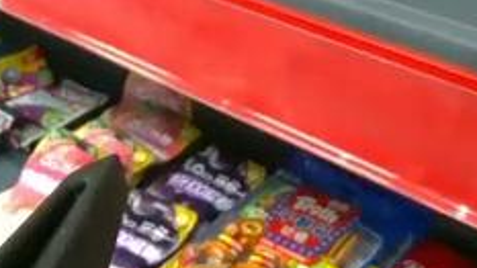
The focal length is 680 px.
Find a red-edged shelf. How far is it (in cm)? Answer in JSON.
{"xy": [289, 29], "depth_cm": 21.4}
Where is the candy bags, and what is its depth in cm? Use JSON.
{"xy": [258, 254], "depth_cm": 65.4}
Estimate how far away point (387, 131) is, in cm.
20.1
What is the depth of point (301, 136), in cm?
21.9
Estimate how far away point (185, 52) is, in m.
0.240
